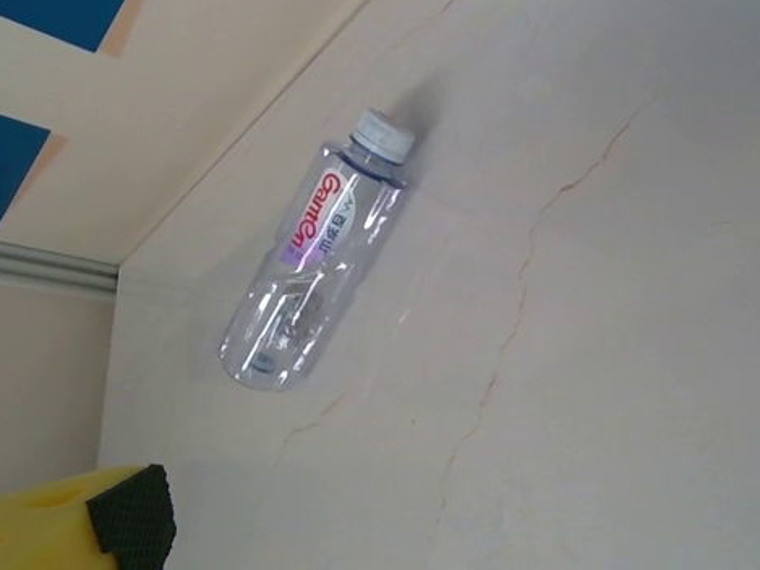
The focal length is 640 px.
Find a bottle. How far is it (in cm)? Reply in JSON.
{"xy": [339, 217], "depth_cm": 34.9}
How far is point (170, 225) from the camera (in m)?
0.68
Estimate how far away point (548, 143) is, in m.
0.31
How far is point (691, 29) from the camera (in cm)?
26.1
